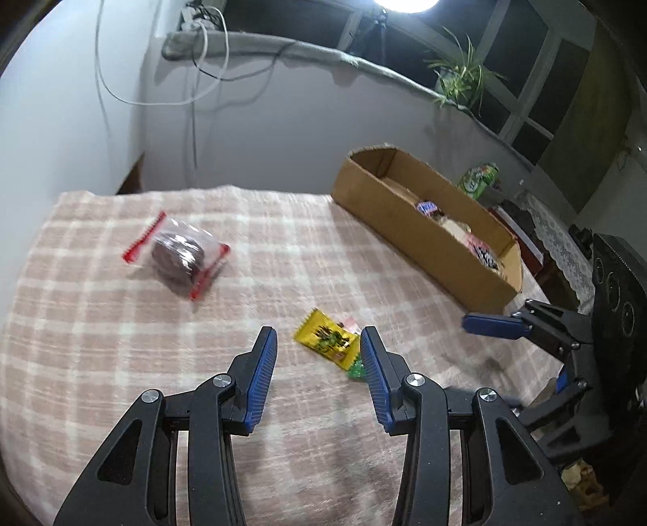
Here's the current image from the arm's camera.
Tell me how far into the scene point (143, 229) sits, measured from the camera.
About 19.1 cm

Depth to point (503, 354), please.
About 22.2 cm

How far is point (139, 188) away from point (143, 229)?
About 54.2 cm

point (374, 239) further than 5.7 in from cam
Yes

